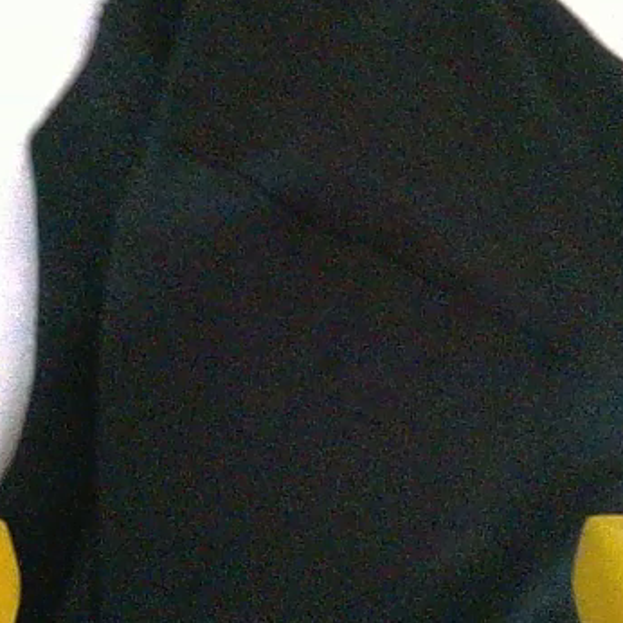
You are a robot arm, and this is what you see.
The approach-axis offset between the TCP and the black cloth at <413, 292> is 10.3 cm.
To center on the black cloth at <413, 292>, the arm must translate right.
